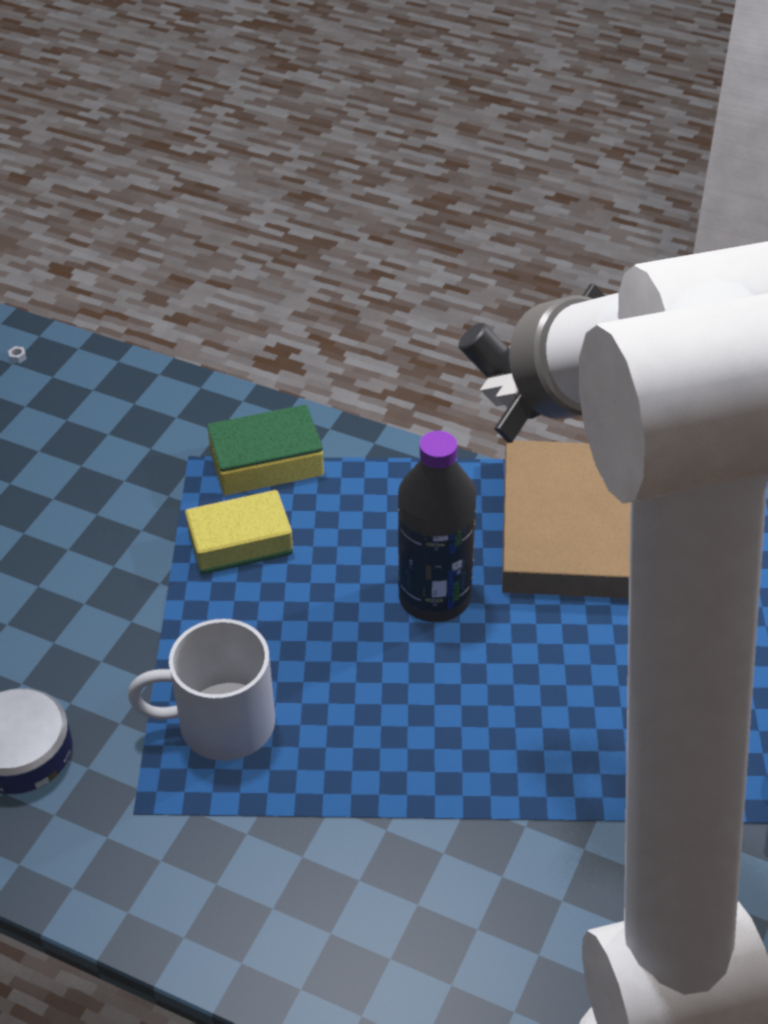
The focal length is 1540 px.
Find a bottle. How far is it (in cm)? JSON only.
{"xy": [436, 533], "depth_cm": 126.7}
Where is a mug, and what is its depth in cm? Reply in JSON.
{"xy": [216, 671], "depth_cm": 128.7}
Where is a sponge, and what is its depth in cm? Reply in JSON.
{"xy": [239, 532], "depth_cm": 138.2}
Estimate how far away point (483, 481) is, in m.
1.468
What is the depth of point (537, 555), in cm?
136.3
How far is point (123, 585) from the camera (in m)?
1.384
